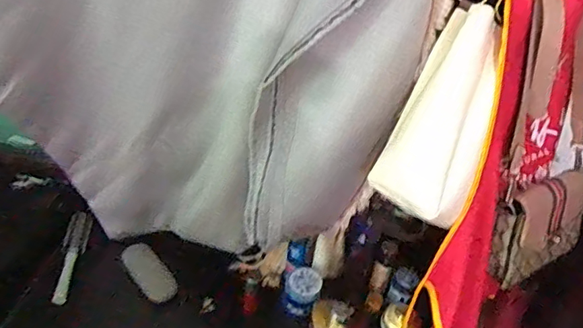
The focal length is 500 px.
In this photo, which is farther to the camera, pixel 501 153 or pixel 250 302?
pixel 250 302

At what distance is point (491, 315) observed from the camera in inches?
41.93

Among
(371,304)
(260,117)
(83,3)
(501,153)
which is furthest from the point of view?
(371,304)

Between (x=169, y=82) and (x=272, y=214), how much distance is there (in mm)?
325

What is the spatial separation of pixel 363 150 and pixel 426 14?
0.649ft

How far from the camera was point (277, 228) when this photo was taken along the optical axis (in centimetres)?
75.1

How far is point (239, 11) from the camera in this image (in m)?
0.741

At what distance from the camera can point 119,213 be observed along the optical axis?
43.27 inches

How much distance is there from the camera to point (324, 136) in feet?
2.332

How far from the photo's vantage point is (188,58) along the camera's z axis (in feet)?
2.787

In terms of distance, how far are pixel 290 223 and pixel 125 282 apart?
17.95 inches

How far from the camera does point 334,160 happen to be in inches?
28.19

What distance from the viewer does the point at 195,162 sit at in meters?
0.942

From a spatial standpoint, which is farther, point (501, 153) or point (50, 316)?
point (50, 316)

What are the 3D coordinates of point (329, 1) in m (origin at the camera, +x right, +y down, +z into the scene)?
(0.045, -0.195, 0.599)

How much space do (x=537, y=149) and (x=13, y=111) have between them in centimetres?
88.6

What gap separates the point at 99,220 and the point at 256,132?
540 millimetres

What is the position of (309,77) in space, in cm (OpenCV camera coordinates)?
(2.5, -12.0, 69.4)

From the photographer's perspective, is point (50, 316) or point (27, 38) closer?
point (27, 38)

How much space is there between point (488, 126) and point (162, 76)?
56.2cm

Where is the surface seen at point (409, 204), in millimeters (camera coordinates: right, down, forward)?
(144, 50, 612)

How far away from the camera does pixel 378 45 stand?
64.9 cm

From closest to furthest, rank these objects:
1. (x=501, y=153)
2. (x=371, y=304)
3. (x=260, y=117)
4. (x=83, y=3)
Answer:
(x=501, y=153), (x=260, y=117), (x=83, y=3), (x=371, y=304)
